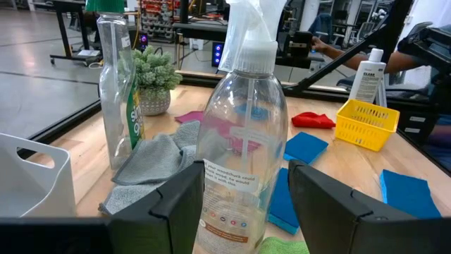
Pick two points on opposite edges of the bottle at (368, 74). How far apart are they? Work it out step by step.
Physical size ≈ 7.1 cm
Edge pixels: (357, 71), (382, 79)
Size in the image = sqrt((382 - 357)^2 + (79 - 71)^2) = 26 px
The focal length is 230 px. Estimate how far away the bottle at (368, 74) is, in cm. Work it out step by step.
Distance from the camera = focal length * physical size / size in the image = 230 * 7.1 / 26 = 62.8 cm
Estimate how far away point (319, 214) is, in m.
0.078
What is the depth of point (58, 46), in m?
4.594
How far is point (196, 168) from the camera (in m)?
0.094
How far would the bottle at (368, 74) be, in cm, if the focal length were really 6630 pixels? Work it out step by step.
Distance from the camera = focal length * physical size / size in the image = 6630 * 7.1 / 26 = 1810.5 cm
